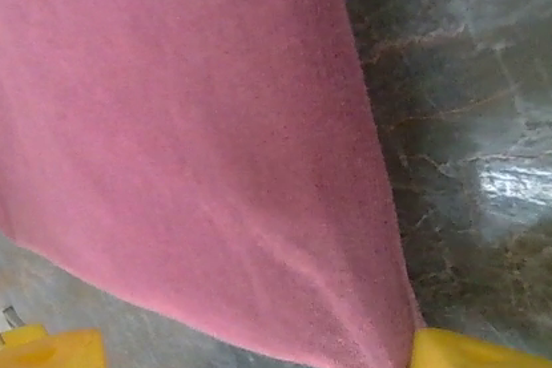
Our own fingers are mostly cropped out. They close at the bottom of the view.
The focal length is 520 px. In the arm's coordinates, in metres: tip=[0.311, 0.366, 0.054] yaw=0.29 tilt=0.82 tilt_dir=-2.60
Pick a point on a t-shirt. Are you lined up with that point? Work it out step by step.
T-shirt: pixel (145, 69)
Going straight down, the gripper lands at: (329, 290)
Offset right in the image ≈ -0.058 m
Offset up in the image ≈ 0.028 m
Image right, in the arm's axes = (cos(yaw), sin(yaw)) = (cos(0.29), sin(0.29)) = (0.958, 0.286)
Image up, in the arm's axes = (-sin(yaw), cos(yaw)) = (-0.286, 0.958)
Move = offset right * image right + offset up * image up = -0.058 * (0.958, 0.286) + 0.028 * (-0.286, 0.958) = (-0.064, 0.010) m
Goal = tip + move = (0.311, 0.366) + (-0.064, 0.010) = (0.247, 0.376) m
Distance to move = sqrt((-0.064)^2 + 0.010^2) = 0.065 m
Lined up (within 0.02 m)? 0.065 >= 0.02, so no
